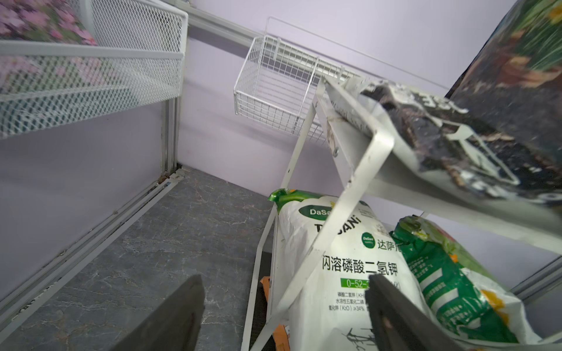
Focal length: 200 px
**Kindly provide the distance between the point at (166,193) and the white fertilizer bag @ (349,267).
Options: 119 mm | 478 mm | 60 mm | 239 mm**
478 mm

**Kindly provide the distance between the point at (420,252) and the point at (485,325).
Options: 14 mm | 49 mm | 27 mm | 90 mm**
90 mm

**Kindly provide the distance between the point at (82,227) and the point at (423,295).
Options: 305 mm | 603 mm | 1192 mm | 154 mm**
603 mm

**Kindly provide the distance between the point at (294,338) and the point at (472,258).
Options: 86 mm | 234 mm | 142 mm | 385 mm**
234 mm

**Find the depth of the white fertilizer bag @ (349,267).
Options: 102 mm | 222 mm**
222 mm

